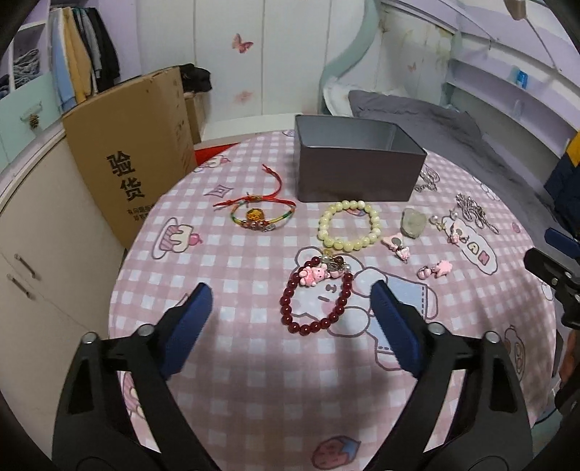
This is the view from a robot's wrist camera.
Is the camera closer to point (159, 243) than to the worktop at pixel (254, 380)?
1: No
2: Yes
1
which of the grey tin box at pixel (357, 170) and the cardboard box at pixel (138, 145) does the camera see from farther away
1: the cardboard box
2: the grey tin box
1
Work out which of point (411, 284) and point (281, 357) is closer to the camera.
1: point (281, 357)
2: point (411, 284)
1
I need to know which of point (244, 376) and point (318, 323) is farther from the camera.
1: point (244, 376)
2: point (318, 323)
2
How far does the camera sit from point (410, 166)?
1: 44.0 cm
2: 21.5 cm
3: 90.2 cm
2
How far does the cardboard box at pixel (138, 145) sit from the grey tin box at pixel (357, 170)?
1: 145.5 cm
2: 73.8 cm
2
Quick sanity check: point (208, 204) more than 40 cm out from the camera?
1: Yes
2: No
2
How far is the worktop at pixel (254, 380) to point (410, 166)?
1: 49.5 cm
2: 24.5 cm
2
